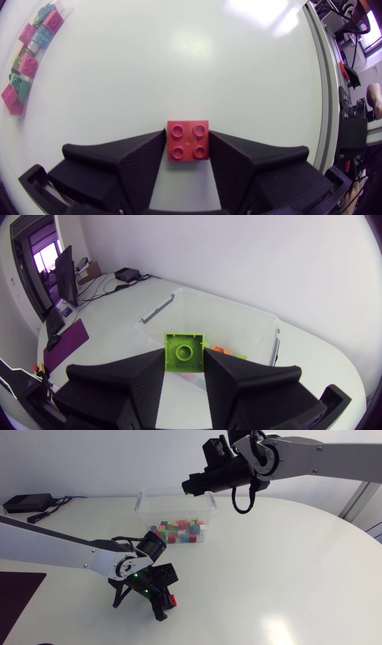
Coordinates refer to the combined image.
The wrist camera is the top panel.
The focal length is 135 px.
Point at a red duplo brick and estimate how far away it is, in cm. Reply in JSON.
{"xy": [188, 141], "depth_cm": 9.7}
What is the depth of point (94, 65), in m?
0.12
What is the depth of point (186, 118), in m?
0.12
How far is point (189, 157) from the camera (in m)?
0.09
